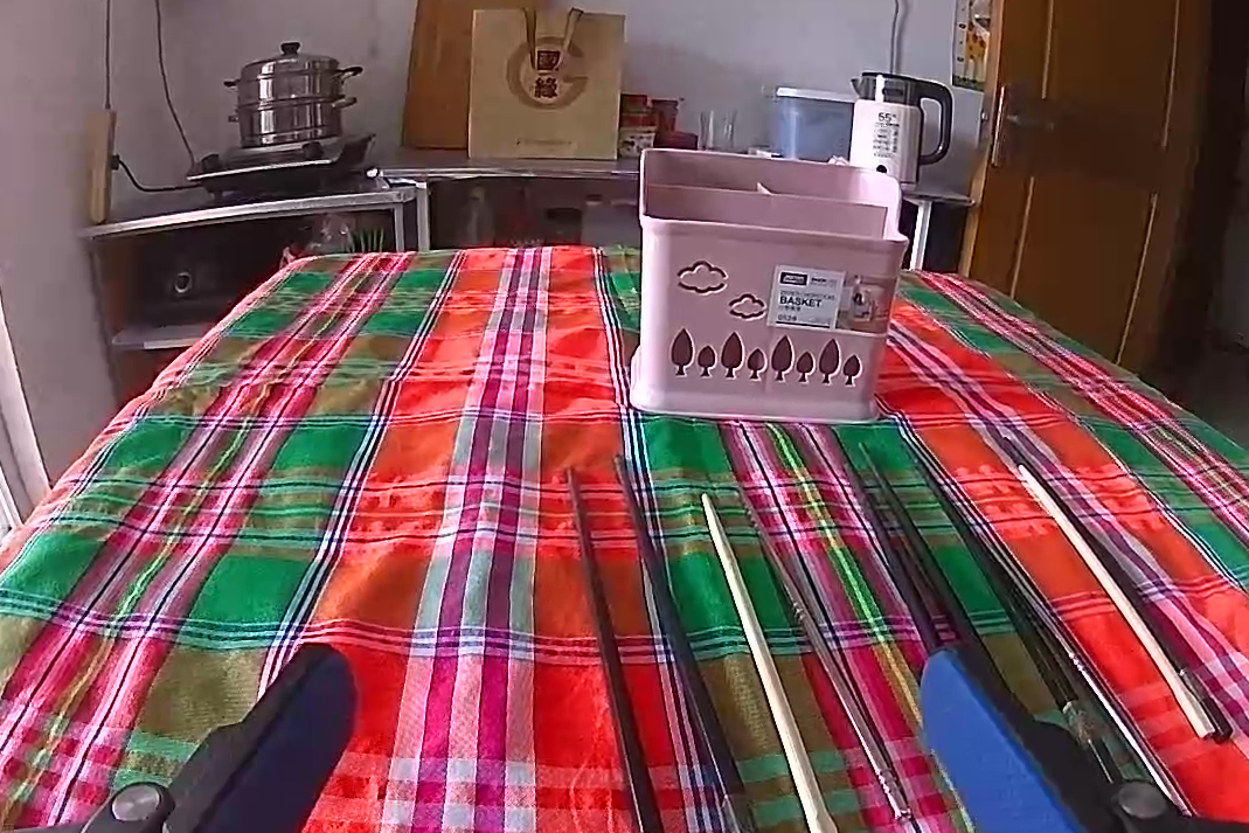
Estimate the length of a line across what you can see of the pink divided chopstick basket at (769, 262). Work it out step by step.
Actual span ≈ 13.9 cm
Opposite edges: (643, 281), (894, 294)
Span in the image = √((894 − 643)² + (294 − 281)²) = 251 px
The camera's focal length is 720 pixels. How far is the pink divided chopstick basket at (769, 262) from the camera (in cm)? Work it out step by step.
Distance = focal length × actual span / span in the image = 720 × 13.9 / 251 = 39.9 cm
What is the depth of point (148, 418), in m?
0.357
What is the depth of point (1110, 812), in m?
0.061
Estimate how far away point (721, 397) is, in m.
0.405
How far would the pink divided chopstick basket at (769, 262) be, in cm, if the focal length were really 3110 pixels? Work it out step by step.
Distance = focal length × actual span / span in the image = 3110 × 13.9 / 251 = 172.2 cm
